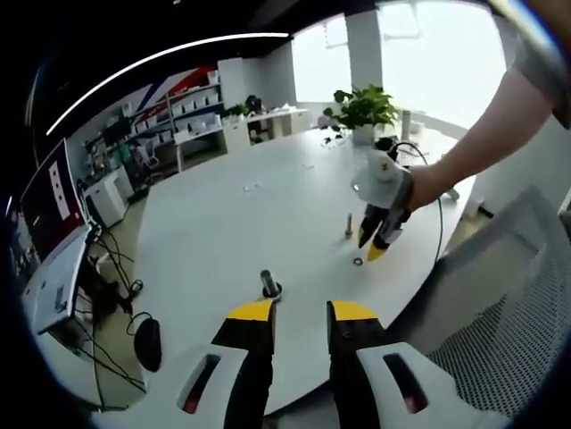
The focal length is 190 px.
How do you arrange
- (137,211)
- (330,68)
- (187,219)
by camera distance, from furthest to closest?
(330,68) > (137,211) > (187,219)

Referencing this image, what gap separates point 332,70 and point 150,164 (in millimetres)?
4335

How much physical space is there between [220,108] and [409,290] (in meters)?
5.85

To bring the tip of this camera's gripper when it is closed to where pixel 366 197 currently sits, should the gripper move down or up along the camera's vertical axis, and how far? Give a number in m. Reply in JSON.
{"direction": "up", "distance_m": 0.080}

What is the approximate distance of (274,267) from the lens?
36.6cm

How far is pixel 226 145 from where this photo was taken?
9.016 ft

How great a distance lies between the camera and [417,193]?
24.6 centimetres

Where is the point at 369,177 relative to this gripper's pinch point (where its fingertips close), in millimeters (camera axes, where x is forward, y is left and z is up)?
(116, -100, 106)

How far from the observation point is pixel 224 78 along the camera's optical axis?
4084 mm

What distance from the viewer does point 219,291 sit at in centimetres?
32.5

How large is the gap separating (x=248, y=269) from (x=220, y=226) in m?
0.18

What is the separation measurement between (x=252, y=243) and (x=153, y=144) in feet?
18.36

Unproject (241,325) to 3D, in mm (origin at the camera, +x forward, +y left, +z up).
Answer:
(81, 29, -54)

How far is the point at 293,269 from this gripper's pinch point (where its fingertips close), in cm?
24.0

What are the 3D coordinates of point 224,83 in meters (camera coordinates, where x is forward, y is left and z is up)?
(4.168, 2.144, 3.897)

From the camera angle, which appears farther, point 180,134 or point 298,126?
point 298,126

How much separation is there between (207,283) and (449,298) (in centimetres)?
48.2

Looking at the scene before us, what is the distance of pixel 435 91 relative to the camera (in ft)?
5.07

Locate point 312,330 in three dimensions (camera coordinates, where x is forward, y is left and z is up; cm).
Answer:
(25.7, -2.3, -17.4)

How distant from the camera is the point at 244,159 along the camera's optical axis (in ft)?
3.09

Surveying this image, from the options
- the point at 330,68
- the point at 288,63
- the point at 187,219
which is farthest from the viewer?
the point at 288,63

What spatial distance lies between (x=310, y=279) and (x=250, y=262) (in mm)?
134

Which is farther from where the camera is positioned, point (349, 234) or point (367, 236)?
point (349, 234)

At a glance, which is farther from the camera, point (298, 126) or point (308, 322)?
point (298, 126)

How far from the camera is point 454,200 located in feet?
1.58

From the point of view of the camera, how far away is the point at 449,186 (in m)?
0.22

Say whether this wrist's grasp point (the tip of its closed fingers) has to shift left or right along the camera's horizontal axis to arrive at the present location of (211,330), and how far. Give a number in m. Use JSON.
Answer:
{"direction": "left", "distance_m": 0.146}
